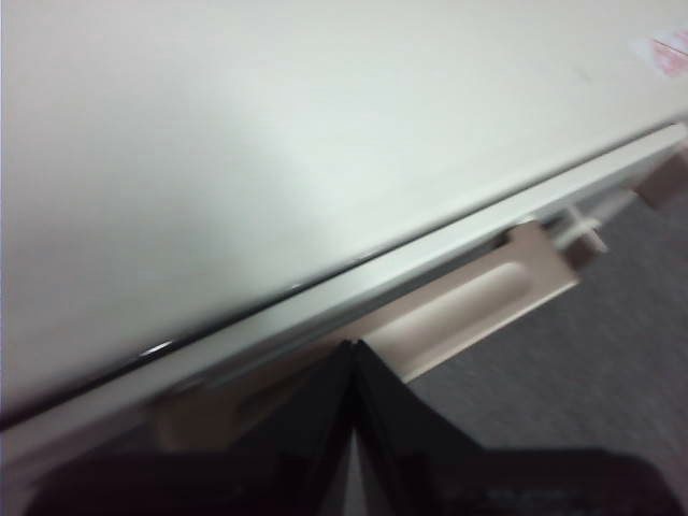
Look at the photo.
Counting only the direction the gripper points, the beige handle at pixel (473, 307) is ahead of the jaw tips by 2.5 cm.
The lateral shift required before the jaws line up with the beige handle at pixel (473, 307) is 3.5 cm to the right.
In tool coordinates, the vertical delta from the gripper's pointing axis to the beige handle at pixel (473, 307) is 0.7 cm up.
